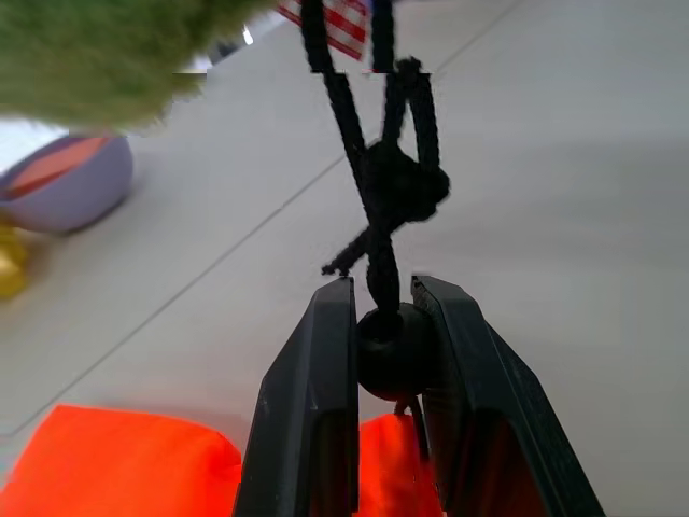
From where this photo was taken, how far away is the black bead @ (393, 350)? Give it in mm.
80
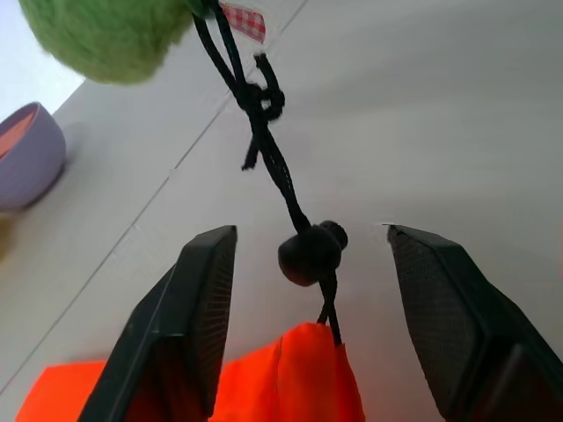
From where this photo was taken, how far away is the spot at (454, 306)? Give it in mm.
66
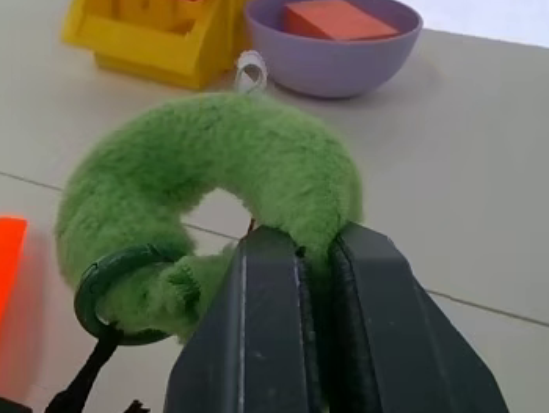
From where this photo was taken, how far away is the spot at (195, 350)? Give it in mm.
66
